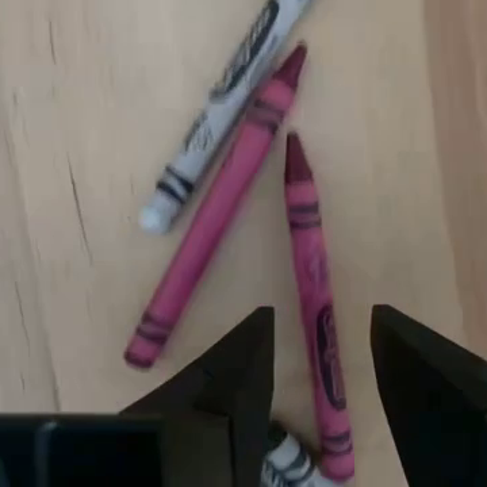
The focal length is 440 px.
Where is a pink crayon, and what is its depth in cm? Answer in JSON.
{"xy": [264, 117], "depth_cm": 10.8}
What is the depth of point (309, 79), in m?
0.114
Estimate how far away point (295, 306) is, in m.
0.119
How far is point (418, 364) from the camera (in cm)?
7.8
